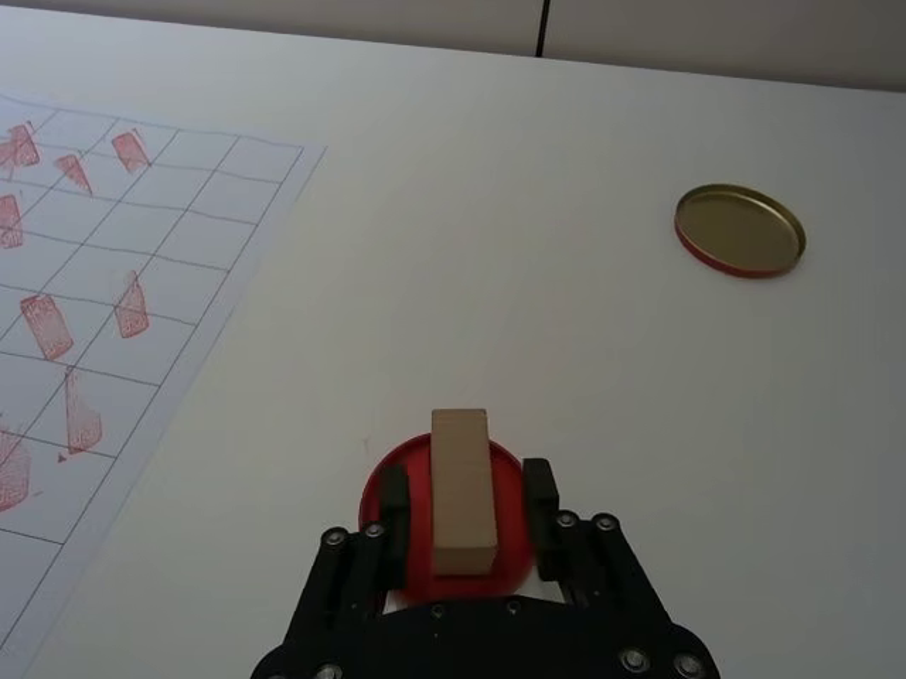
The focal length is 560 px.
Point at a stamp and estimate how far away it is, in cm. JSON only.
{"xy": [462, 498], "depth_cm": 15.9}
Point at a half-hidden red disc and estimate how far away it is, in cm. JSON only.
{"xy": [507, 473], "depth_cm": 20.7}
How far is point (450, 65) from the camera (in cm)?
36.9
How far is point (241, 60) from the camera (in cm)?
36.3
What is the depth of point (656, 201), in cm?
30.5
